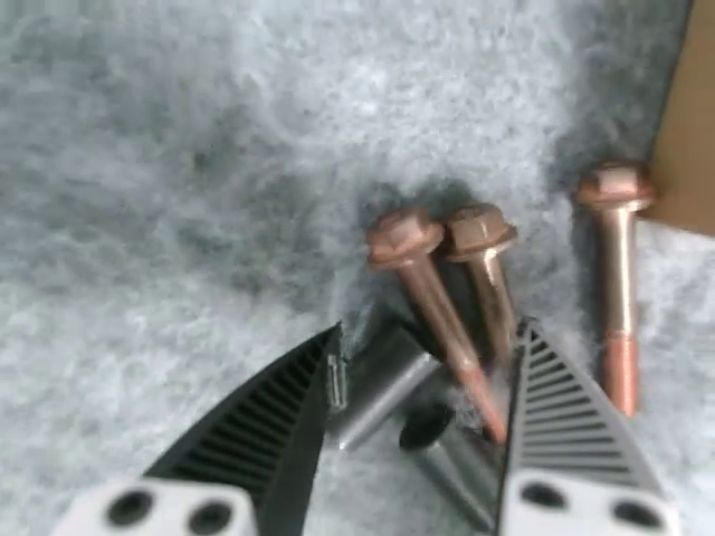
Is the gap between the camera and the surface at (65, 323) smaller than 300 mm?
Yep.
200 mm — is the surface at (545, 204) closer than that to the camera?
Yep.
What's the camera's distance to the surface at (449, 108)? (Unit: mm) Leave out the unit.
132
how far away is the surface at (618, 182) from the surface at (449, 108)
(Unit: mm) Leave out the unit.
46
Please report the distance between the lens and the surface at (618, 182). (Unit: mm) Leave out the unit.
127
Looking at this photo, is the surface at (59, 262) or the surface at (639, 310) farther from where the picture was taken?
surface at (639, 310)
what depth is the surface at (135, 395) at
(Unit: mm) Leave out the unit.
132
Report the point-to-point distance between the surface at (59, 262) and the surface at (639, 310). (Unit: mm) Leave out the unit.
158
